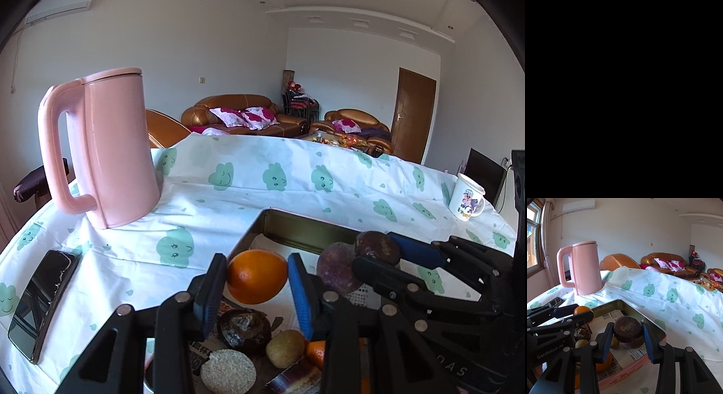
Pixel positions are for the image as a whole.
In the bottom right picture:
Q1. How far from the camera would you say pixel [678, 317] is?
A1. That's 0.224 m.

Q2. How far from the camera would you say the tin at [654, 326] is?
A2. That's 0.152 m.

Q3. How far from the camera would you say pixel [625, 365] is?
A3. That's 0.125 m.

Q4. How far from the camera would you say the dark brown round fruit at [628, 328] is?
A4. That's 0.103 m.

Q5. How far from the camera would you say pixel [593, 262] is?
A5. That's 0.337 m.

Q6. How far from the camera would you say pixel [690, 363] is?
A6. That's 0.041 m.

